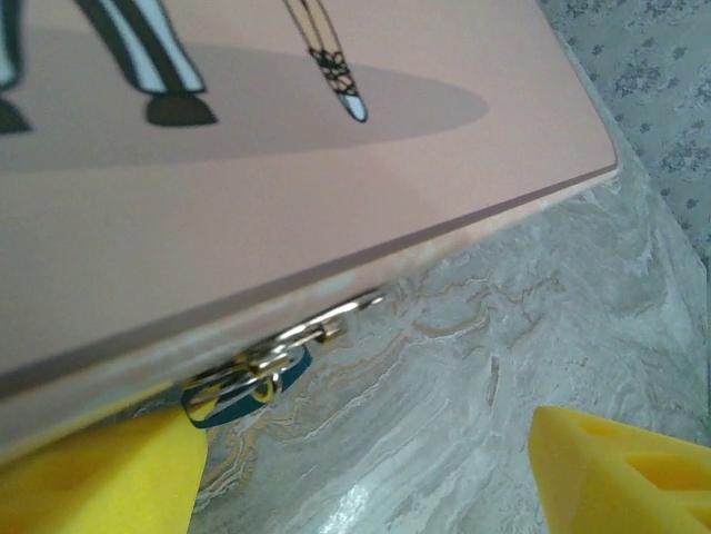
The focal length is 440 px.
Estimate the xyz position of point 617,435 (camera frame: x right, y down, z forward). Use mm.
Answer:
(44, 29, 75)

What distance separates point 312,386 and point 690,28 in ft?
1.998

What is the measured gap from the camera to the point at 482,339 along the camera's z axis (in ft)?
0.647

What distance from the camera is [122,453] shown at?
0.228ft

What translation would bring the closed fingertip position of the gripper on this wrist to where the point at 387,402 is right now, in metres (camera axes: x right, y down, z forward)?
(0.008, 0.011, 0.058)

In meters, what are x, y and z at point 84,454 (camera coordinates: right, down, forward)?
(-0.045, 0.030, 0.070)

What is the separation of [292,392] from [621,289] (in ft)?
0.966

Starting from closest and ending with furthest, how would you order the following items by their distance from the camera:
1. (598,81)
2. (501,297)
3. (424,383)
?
(424,383), (501,297), (598,81)

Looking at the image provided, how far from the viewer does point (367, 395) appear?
0.480 ft

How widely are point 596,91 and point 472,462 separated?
56.2cm

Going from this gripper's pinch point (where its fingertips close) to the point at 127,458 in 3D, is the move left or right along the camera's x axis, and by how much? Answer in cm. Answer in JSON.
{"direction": "left", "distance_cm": 3.8}

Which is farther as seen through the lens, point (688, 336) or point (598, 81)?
point (598, 81)

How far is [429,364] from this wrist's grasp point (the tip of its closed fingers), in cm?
8.1

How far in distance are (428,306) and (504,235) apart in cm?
8.9

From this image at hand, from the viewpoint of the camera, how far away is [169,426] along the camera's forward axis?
7.9cm

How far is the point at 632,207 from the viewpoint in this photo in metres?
0.428

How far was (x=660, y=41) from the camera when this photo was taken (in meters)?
0.508

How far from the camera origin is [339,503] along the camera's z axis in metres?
0.126

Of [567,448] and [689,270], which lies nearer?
[567,448]

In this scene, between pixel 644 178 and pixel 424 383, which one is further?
pixel 644 178

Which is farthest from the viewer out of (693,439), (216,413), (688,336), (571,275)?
(688,336)

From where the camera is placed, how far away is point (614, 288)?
320 mm

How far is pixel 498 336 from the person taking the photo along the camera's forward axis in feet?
0.675

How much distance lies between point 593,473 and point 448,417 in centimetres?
10.1

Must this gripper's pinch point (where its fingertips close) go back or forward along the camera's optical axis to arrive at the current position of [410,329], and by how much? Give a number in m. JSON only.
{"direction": "forward", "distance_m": 0.077}

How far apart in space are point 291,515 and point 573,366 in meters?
0.185

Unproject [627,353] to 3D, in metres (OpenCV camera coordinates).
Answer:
(0.180, 0.058, 0.292)
